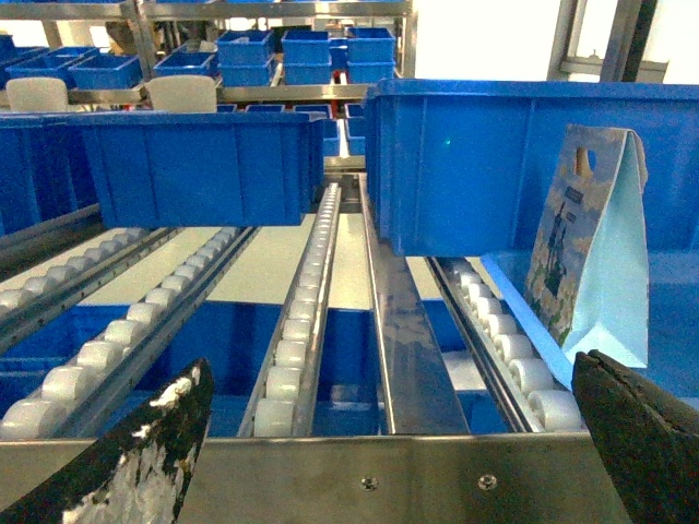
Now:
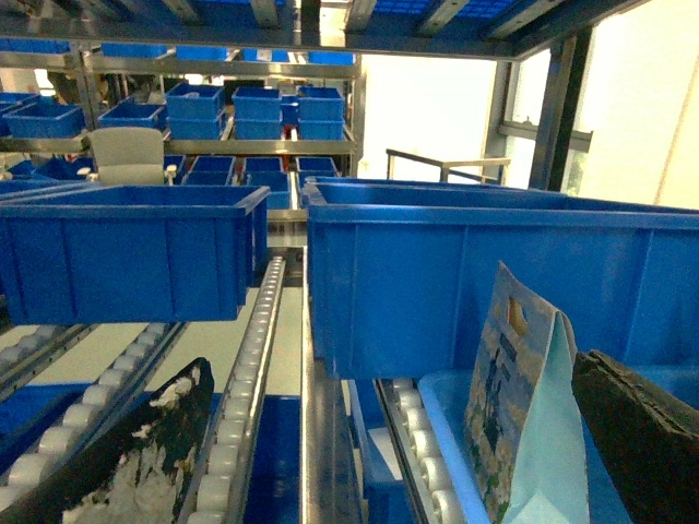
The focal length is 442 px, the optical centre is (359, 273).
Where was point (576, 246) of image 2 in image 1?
[645, 123]
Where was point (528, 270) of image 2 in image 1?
hidden
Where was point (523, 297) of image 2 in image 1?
[592, 138]
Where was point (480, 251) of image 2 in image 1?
[545, 128]
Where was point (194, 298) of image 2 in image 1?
[262, 204]
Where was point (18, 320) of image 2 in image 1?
[109, 223]
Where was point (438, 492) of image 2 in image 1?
[501, 337]
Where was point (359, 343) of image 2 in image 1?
[424, 220]
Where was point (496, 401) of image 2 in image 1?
[560, 247]
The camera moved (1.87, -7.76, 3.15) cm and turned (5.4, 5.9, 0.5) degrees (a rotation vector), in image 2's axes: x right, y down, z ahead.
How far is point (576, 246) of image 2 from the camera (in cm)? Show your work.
Same point in image 1: (645, 123)
Lens distortion: small
With the camera's turn undone = (645, 123) rotated by (-5.4, -5.9, -0.5) degrees = (577, 173)
Parallax in y = 173 - 246 = -73 px
Pixels from centre = 173 - 273 = -100 px
Depth = (focal length · move down - pixels from centre · move ahead) / parallax = (442 · (-7.76) - (-100) · 3.15) / (-73) = (-3429.92 - (-315)) / (-73) = -3114.92 / (-73) = 42.7 cm
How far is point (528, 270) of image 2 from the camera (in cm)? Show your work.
Same point in image 1: hidden, so can't triangulate
Depth ≈ 41.6 cm
